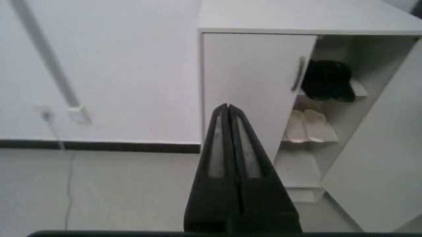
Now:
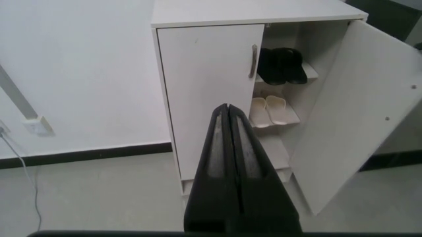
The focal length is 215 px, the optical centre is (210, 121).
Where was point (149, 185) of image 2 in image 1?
[172, 185]
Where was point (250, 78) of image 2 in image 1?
[293, 90]
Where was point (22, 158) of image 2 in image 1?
[61, 142]
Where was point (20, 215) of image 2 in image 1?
[55, 194]
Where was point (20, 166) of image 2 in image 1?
[58, 148]
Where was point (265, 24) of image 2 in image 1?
[317, 36]
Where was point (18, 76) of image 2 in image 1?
[68, 67]
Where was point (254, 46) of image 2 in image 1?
[301, 58]
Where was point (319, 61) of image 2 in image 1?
[371, 79]
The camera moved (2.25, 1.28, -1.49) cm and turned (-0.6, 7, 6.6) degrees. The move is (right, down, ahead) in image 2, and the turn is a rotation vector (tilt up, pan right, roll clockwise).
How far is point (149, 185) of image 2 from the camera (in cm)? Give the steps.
Same point in image 1: (172, 185)
Lens distortion: small
With the camera's turn undone = (172, 185) rotated by (0.6, -7, -6.6) degrees = (152, 190)
Disparity in y = 190 - 185 = 5 px, too small to triangulate
Depth by eye ≈ 100.7 cm
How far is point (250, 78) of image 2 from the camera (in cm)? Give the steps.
Same point in image 1: (293, 90)
Lens distortion: small
With the camera's turn undone = (293, 90) rotated by (0.6, -7, -6.6) degrees = (260, 81)
Disparity in x = 260 - 250 = 10 px
Pixels from centre = 260 - 210 = 50 px
Depth = (focal length * move right - pixels from centre * move ahead) / disparity = (215 * 2.25 - 50 * (-1.49)) / 10 = (483.75 - (-74.5)) / 10 = 558.25 / 10 = 55.8 cm
